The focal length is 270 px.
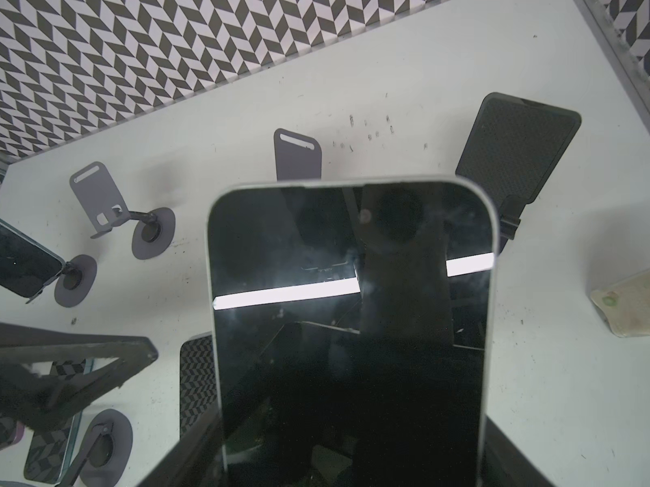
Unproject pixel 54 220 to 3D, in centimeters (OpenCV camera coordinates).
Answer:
(-50.3, -3.7, 52.6)

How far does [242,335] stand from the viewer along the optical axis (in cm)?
7.0

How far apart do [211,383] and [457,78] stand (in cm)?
49.1

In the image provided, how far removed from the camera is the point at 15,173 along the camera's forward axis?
61.3 centimetres

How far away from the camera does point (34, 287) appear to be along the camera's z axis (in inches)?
15.39

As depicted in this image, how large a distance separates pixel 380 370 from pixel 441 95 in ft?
1.343

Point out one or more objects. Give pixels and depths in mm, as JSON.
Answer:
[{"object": "phone", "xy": [350, 295], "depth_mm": 64}]

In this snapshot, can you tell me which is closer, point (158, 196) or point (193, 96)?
point (158, 196)

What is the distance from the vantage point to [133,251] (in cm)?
43.7

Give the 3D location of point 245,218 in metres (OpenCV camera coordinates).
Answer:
(-0.019, -0.006, 0.068)

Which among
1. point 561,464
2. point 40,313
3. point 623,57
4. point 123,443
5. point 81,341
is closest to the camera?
point 81,341

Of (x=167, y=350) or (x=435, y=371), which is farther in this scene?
(x=167, y=350)

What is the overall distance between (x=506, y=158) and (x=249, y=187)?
231 mm

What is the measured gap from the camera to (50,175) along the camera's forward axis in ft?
1.889

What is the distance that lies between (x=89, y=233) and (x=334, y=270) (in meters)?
0.589

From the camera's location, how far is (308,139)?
0.261 meters

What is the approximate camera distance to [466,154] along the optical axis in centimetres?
23.7

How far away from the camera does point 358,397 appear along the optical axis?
0.066 m
